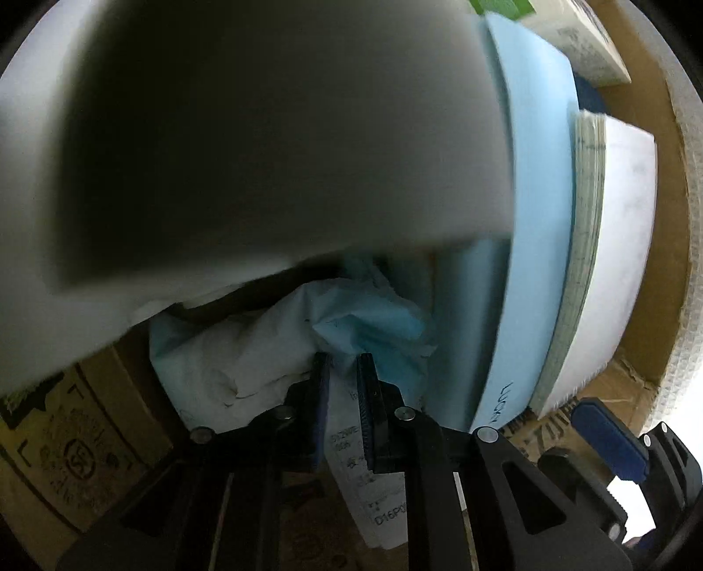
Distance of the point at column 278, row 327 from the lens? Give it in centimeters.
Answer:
It's about 10 cm away.
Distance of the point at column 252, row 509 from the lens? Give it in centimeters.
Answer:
It's about 4 cm away.
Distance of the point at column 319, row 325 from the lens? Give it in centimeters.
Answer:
It's about 10 cm away.
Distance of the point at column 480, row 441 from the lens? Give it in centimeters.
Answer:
It's about 6 cm away.
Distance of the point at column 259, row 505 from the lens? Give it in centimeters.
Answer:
It's about 4 cm away.
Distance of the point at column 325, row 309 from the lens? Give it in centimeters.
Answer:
It's about 10 cm away.
